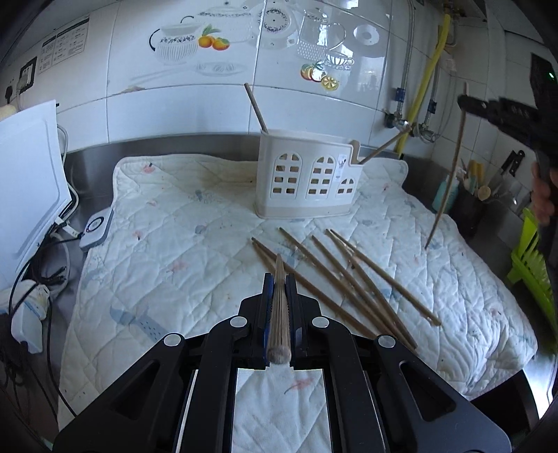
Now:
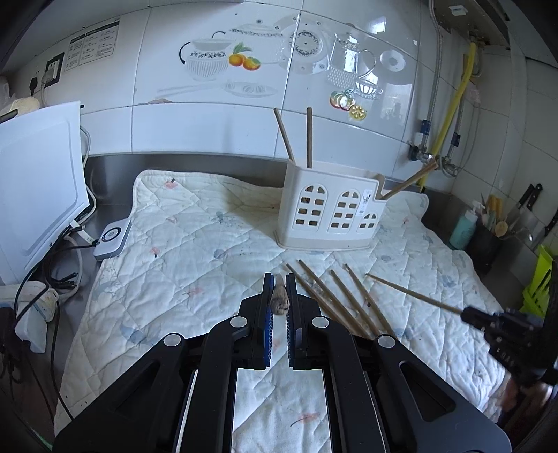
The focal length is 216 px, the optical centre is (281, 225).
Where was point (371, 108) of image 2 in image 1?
[343, 78]
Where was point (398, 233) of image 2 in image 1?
[378, 199]
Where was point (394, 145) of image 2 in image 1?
[369, 113]
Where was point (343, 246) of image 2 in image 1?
[323, 213]
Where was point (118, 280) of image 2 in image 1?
[105, 267]
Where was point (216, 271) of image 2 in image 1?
[198, 245]
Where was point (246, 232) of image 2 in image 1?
[225, 206]
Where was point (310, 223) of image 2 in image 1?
[288, 191]
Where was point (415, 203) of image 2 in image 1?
[395, 170]
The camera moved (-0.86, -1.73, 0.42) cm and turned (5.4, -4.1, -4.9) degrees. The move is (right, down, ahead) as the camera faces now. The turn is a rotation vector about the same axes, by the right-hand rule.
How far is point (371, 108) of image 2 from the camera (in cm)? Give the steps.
Match in image 1: (343, 78)
Lens distortion: too large to triangulate
Depth ≈ 42.7 cm
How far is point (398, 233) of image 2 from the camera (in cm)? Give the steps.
Match in image 1: (378, 199)
Lens distortion: too large to triangulate
Depth ≈ 49.2 cm
